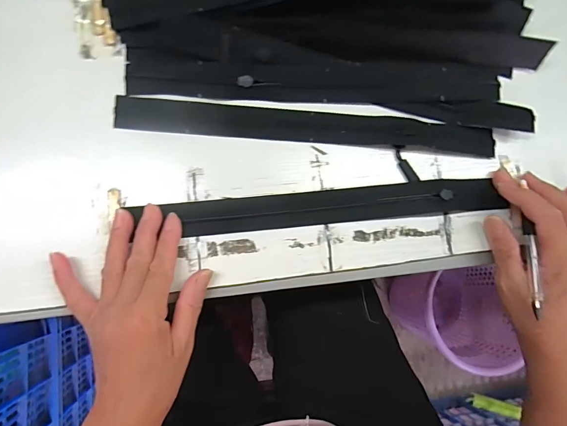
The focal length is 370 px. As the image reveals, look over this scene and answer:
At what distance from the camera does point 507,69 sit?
382 millimetres

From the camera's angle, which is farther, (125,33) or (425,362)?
(425,362)

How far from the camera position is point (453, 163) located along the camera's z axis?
0.361 meters

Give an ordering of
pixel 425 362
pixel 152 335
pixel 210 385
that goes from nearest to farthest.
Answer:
pixel 152 335
pixel 210 385
pixel 425 362

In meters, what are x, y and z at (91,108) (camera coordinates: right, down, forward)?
(-0.170, -0.092, 0.313)

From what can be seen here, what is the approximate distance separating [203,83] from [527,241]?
0.316 m

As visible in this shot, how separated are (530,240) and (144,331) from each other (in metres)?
0.325

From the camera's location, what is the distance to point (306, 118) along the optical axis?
1.125 ft

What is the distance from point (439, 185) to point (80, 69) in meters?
0.342

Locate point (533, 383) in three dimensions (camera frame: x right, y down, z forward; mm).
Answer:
(228, 156, 356)

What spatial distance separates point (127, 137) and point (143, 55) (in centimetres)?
7.8

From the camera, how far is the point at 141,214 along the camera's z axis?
0.302 m

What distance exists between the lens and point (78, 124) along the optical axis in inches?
12.15

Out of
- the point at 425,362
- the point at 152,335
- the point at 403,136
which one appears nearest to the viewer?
the point at 152,335

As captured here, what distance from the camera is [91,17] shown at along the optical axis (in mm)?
321

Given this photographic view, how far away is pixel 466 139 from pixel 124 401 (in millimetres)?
372

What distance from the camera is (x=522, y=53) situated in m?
0.376

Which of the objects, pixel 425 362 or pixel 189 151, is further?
pixel 425 362

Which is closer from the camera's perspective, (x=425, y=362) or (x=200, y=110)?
(x=200, y=110)

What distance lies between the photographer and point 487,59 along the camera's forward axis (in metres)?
0.372

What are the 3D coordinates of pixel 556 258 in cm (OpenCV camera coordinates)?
(22.3, 3.7, 32.1)

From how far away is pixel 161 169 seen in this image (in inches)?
12.45

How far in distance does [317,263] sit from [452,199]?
13.9cm
